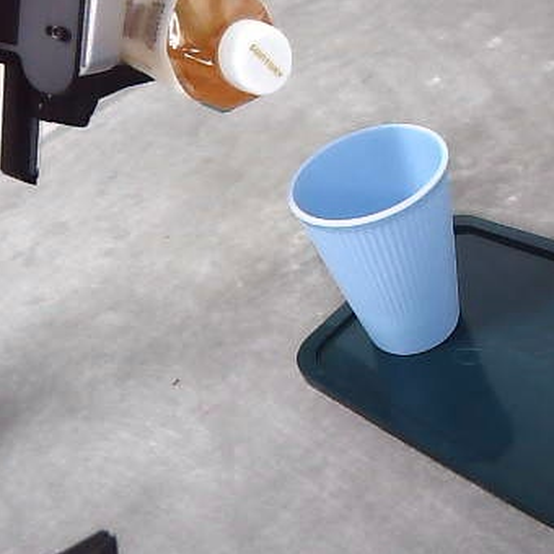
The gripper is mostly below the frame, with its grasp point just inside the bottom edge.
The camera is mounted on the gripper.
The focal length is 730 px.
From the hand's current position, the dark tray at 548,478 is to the right.
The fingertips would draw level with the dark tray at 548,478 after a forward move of 20.2 cm.
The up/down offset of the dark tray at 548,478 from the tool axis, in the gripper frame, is 9.9 cm down.
